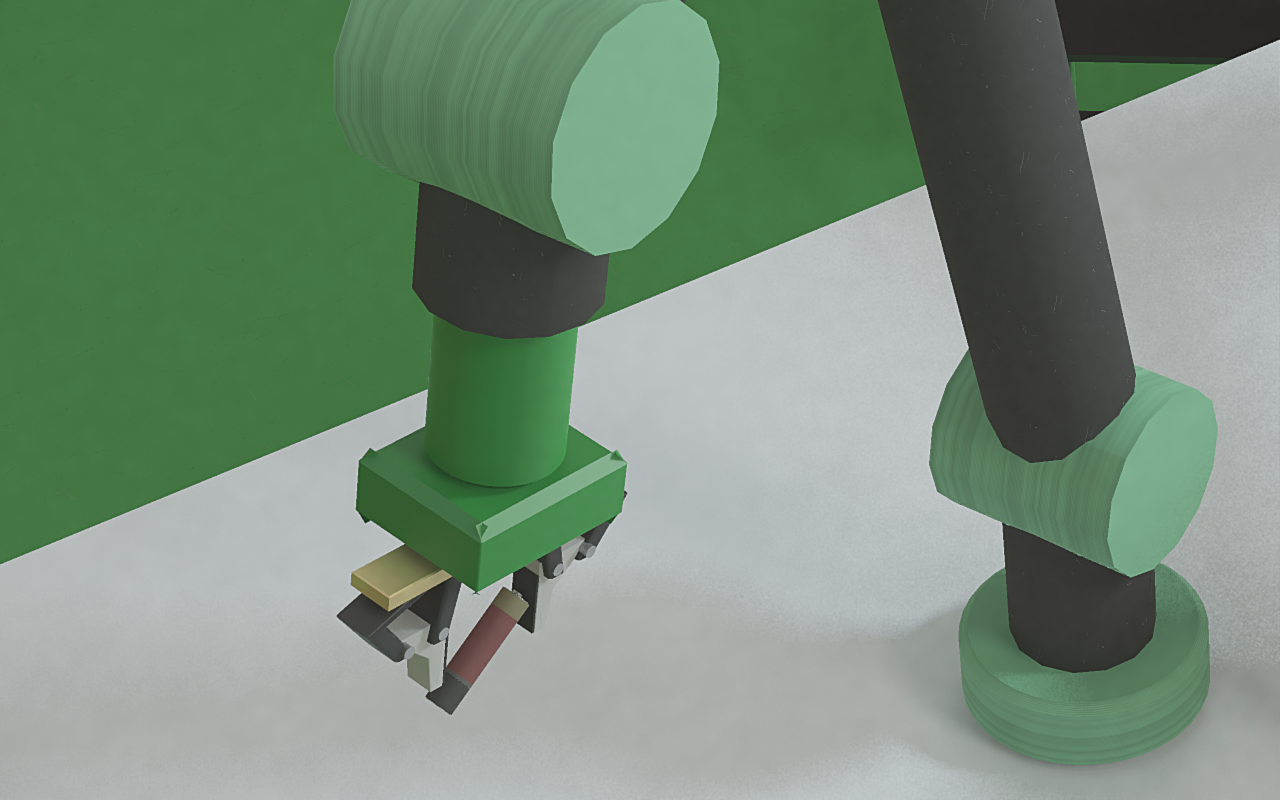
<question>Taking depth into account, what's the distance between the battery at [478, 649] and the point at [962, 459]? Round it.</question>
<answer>0.3 m</answer>
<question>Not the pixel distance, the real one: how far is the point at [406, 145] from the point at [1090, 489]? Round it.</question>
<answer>0.5 m</answer>
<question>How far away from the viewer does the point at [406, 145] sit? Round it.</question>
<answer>1.2 m</answer>
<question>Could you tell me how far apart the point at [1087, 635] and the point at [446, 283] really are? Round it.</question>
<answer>0.5 m</answer>
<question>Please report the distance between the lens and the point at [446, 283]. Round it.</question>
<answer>1.2 m</answer>
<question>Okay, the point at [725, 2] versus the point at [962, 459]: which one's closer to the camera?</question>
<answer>the point at [962, 459]</answer>
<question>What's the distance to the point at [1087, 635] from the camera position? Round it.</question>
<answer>1.6 m</answer>
